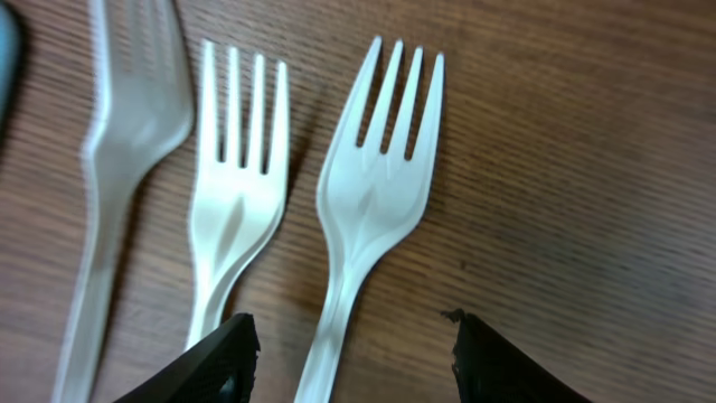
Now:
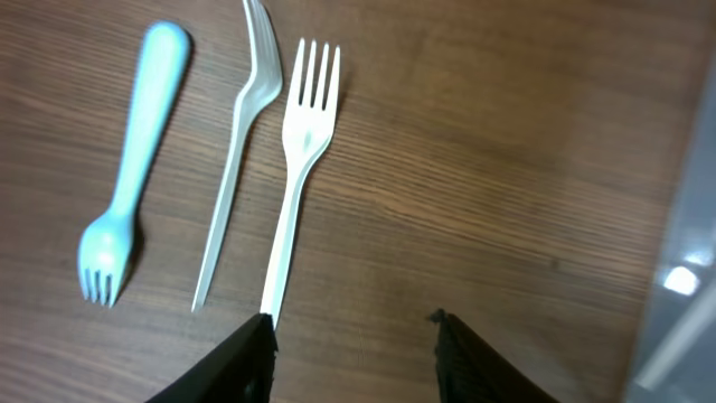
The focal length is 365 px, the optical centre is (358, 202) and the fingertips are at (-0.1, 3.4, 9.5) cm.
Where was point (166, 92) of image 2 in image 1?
out of view
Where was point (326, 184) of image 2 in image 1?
[269, 297]
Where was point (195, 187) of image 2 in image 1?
[46, 286]
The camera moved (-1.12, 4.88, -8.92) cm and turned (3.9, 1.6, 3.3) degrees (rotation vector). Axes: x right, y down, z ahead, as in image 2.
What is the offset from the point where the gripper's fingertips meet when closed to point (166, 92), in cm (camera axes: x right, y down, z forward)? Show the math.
Match in image 1: out of view, so can't triangulate
Estimated depth ≈ 19.0 cm
Right of the camera = (x - centre x) × depth / focal length = (166 - 358) × 19.0 / 365 = -10.0 cm
Down from the camera = (y - centre y) × depth / focal length = (92 - 202) × 19.0 / 365 = -5.7 cm
Offset = (right, down, depth) - fingertips = (-10.0, -5.7, 19.0) - (-0.1, 3.4, 9.5) = (-9.9, -9.1, 9.5) cm
Would closing now pinch that exact spot? no
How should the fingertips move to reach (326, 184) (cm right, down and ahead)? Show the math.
Match in image 1: (269, 297)
Lens distortion: small
With the camera's turn undone = (269, 297) rotated by (-3.9, -1.6, -3.3) degrees = (263, 330)
Disparity in y = 330 - 184 = 146 px
Pixels from centre = 330 - 202 = 128 px
Depth = (focal length × move down - pixels from centre × move ahead) / disparity = (365 × 4.88 - 128 × (-8.92)) / 146 = (1781.2 - (-1141.76)) / 146 = 2922.96 / 146 = 20.0 cm
Right of the camera = (x - centre x) × depth / focal length = (326 - 358) × 20.0 / 365 = -1.8 cm
Down from the camera = (y - centre y) × depth / focal length = (184 - 202) × 20.0 / 365 = -1.0 cm
Offset = (right, down, depth) - fingertips = (-1.8, -1.0, 20.0) - (-0.1, 3.4, 9.5) = (-1.7, -4.4, 10.5) cm
Would closing now pinch that exact spot? no
